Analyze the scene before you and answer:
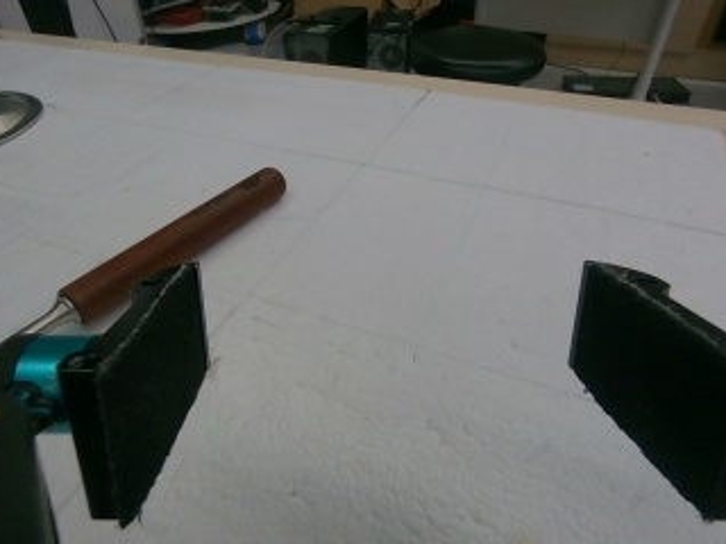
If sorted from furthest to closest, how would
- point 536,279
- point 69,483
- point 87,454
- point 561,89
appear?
point 561,89 → point 536,279 → point 69,483 → point 87,454

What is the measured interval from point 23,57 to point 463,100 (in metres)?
0.452

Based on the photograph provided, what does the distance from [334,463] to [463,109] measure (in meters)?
0.278

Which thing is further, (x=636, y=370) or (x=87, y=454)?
(x=636, y=370)

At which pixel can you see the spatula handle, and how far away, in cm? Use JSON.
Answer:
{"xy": [175, 241], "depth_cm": 21.5}

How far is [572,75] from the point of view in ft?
6.153

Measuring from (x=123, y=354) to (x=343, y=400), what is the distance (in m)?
0.108

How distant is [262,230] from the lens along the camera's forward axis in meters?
0.243

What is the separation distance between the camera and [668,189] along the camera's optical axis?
0.876ft

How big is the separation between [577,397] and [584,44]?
204.5 cm

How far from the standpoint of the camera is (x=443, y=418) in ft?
0.529

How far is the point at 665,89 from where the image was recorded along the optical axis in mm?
1845

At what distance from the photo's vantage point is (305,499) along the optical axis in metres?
0.141

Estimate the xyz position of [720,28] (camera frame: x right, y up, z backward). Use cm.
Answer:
(131.5, 90.1, -188.0)

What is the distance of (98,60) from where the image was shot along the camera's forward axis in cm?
47.5

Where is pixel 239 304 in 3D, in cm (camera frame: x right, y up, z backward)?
(-5.2, -1.4, -20.3)

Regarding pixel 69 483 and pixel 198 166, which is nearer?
pixel 69 483

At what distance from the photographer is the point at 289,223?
24.8 centimetres
